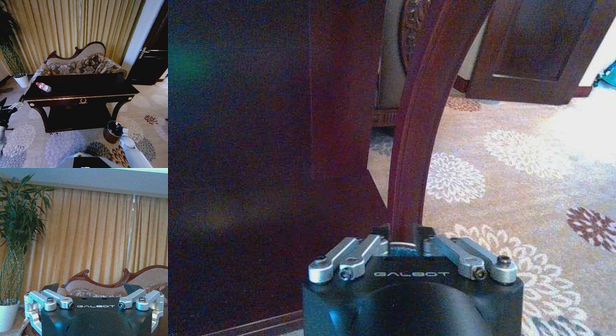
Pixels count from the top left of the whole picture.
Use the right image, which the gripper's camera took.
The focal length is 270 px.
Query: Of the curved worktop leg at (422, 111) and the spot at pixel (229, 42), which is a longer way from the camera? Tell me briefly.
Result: The spot at pixel (229, 42), by depth.
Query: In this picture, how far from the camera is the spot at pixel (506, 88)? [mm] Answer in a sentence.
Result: It's about 1880mm away.
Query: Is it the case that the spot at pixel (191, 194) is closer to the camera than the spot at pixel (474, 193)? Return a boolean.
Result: true
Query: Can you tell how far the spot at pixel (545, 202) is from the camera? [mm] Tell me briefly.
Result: 1054mm or so.
